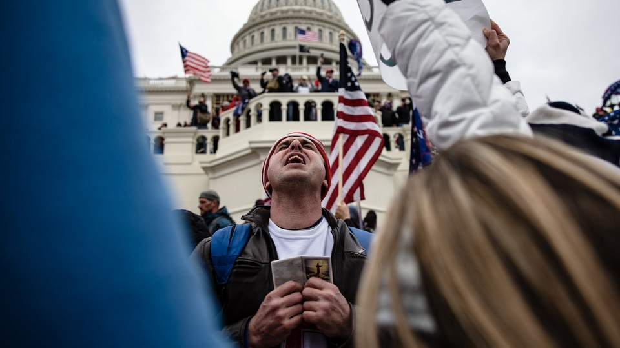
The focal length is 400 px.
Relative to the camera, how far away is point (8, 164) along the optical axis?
43cm

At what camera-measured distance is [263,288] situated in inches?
74.9

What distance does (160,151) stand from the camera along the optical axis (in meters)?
12.8

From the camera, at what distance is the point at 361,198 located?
6.20 metres

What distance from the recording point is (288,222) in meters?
2.21

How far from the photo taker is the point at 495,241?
576mm

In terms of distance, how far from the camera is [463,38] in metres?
1.14

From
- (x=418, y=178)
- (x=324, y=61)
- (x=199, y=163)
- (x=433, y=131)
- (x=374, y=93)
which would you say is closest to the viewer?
(x=418, y=178)

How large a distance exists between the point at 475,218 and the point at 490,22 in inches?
82.1

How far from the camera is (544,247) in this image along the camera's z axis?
56 centimetres

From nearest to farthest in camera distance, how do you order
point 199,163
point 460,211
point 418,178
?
point 460,211 → point 418,178 → point 199,163

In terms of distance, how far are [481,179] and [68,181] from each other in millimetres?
580

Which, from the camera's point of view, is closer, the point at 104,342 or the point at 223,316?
the point at 104,342

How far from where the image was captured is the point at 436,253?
60 centimetres

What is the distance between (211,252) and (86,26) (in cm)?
161

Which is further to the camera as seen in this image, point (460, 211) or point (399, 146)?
point (399, 146)

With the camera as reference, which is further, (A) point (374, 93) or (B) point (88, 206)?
(A) point (374, 93)

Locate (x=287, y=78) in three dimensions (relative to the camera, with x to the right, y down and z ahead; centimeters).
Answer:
(-80, -346, 1434)

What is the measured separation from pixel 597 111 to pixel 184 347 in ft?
51.3

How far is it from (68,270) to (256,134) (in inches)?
460

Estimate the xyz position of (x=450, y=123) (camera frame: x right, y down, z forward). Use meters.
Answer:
(0.39, -0.14, 1.10)

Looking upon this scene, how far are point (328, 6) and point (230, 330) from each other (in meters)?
72.1

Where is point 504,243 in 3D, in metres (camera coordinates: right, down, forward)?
(0.28, 0.10, 0.57)
